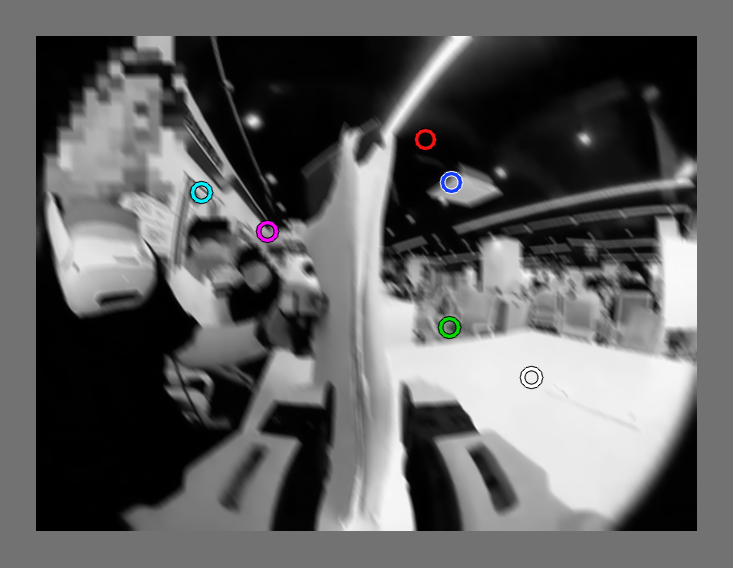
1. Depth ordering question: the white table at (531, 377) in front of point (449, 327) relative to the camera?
Yes
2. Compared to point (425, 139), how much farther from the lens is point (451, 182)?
1.6 ft
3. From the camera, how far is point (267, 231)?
16.2 ft
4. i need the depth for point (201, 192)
5.5 ft
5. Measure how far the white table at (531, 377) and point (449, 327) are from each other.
7.1 ft
